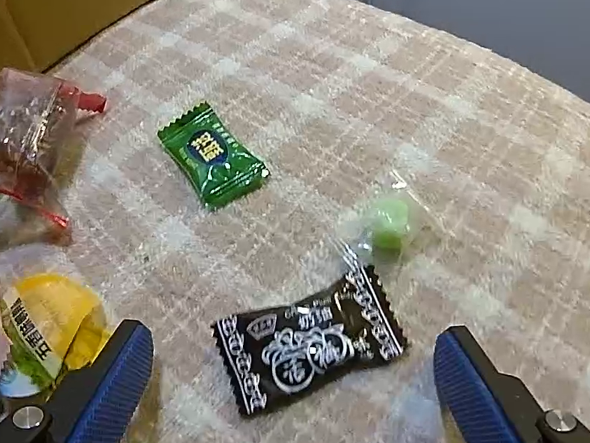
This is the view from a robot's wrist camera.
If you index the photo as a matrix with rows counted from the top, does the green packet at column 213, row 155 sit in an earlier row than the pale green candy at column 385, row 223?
Yes.
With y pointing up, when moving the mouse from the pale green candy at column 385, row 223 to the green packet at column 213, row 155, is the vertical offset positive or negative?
Positive.
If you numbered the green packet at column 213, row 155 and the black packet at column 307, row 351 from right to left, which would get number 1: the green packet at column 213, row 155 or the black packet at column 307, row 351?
The black packet.
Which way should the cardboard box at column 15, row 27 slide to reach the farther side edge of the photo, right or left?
Right.
